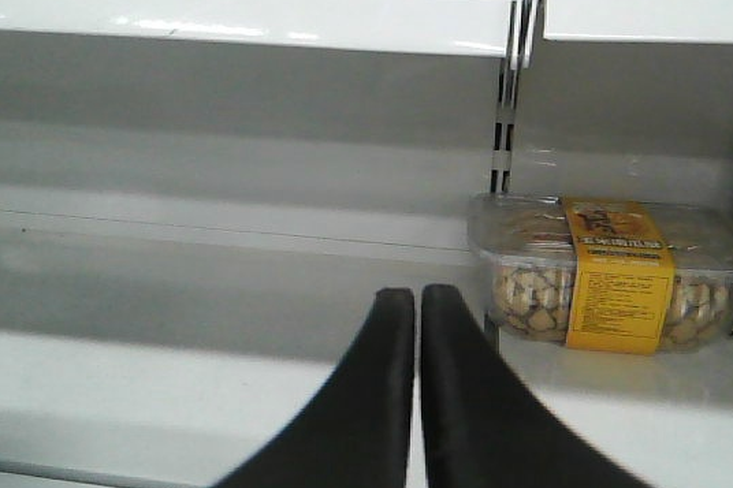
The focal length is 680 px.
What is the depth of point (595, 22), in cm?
28.6
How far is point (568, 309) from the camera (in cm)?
56.3
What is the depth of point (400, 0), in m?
0.321
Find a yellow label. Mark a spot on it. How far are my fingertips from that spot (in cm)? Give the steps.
Where the fingertips would meet: pixel (416, 337), depth ≈ 12.0 cm
Yellow label: pixel (625, 272), depth ≈ 53.6 cm
Forward = object depth - fingertip depth = 53.6 - 12.0 = 41.6 cm
Right of the fingertips ≈ 16.5 cm
Down from the fingertips ≈ 5.2 cm
Total distance = sqrt(forward^2 + right^2 + down^2) = sqrt(41.6^2 + 16.5^2 + 5.2^2) = 45.1 cm
